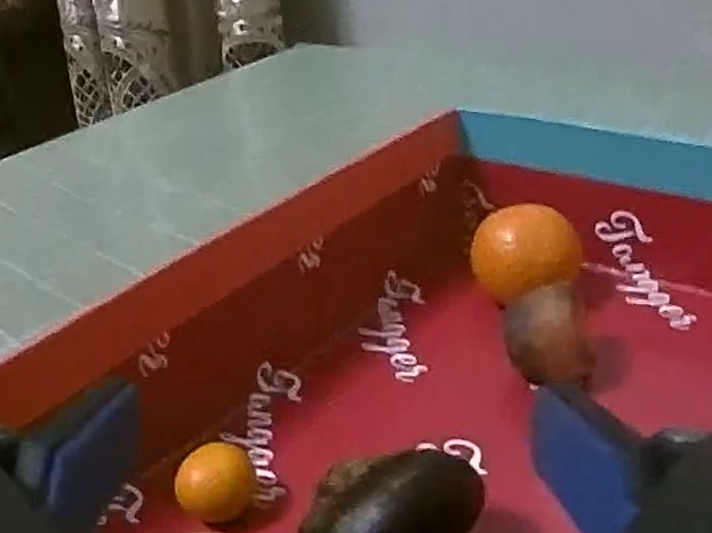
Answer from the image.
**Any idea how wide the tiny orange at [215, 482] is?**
around 21 mm

